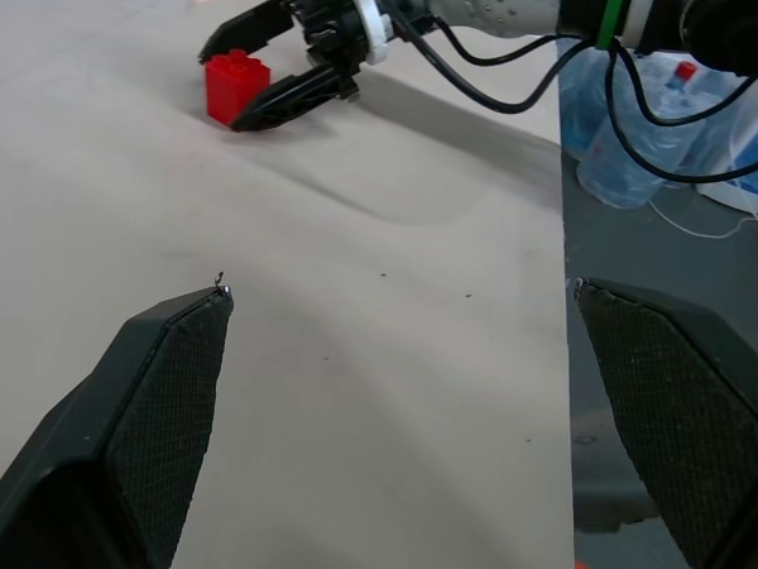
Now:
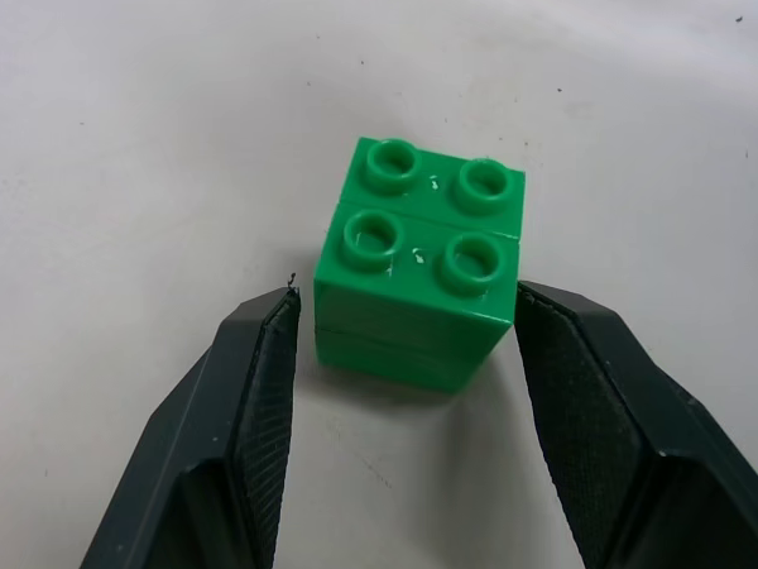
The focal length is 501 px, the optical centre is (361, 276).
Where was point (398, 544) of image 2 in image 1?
out of view
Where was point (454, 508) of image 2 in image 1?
out of view
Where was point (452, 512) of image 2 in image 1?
out of view
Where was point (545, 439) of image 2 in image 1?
on the gripper
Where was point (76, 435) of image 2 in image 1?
out of view
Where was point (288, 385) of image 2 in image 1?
on the gripper
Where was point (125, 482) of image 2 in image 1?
on the gripper
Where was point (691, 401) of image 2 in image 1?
on the gripper
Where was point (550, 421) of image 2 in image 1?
on the gripper
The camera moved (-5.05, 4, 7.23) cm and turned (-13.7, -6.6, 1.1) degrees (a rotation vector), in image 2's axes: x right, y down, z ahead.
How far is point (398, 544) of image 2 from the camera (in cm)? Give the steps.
Match in image 1: out of view, so can't triangulate
Estimated depth: about 9.3 cm
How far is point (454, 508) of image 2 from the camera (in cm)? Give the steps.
Match in image 1: out of view, so can't triangulate
Estimated depth: about 9.7 cm
